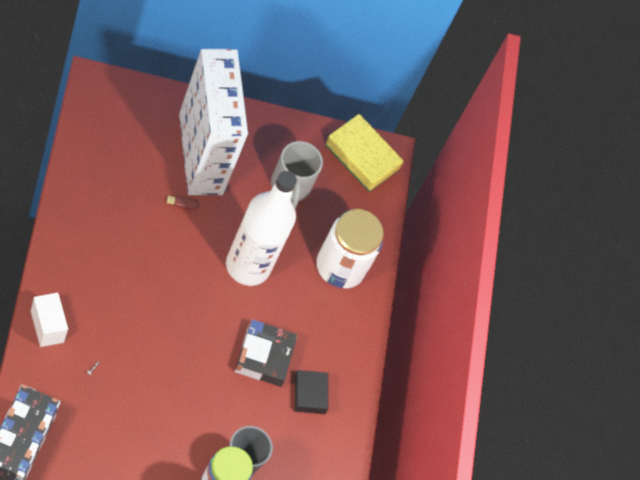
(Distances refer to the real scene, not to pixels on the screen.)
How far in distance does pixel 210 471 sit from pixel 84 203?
554 mm

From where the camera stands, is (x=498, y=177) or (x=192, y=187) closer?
(x=498, y=177)

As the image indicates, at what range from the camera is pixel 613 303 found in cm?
475.7

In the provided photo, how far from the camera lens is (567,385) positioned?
463.8cm

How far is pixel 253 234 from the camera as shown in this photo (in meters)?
3.37

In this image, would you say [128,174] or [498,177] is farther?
[128,174]

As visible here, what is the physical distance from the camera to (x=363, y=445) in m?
3.43

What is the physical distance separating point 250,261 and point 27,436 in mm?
472

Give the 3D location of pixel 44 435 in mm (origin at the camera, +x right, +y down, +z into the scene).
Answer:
(-419, 297, 3252)

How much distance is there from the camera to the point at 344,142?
11.927ft

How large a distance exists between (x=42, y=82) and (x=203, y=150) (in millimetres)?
1328

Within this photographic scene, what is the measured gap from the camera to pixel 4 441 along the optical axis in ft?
10.54

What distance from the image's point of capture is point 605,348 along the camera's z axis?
4.70m

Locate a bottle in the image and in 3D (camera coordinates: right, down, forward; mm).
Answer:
(263, 232), at (-88, -12, 3347)

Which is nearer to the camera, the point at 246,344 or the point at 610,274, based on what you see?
the point at 246,344

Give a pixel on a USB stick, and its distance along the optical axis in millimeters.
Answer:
(182, 202), 3540 millimeters

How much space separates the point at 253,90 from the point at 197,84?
1.647 feet

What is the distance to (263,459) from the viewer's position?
331.0 centimetres

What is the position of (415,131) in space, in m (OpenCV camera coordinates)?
(0.216, -0.246, 4.841)
